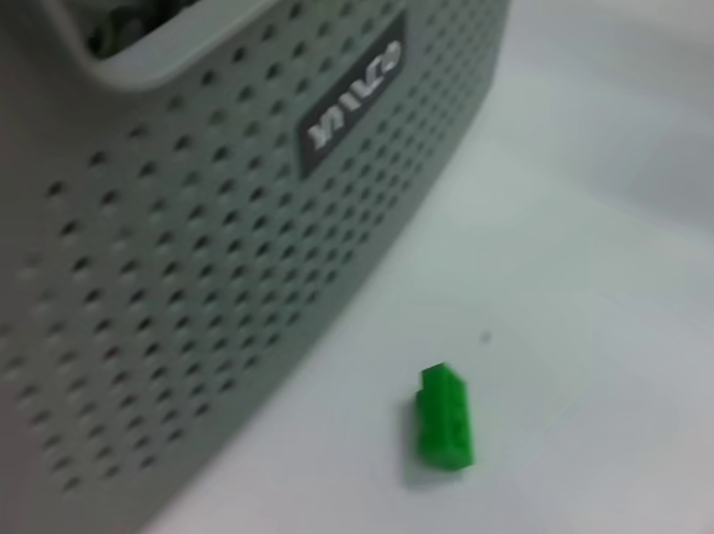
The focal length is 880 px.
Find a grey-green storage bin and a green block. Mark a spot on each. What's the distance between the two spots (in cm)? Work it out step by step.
Grey-green storage bin: at (171, 207), depth ≈ 18.8 cm
Green block: at (444, 423), depth ≈ 28.0 cm
Gap in the image plane ≈ 8.9 cm
Depth gap = 28.0 − 18.8 = 9.2 cm
Total distance = √(gap in the image plane² + depth gap²) = √(8.9² + 9.2²) = 12.8 cm
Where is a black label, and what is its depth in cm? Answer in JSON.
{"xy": [360, 87], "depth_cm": 24.3}
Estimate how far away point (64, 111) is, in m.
0.148
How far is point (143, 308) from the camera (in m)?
0.197
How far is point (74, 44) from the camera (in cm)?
13.7
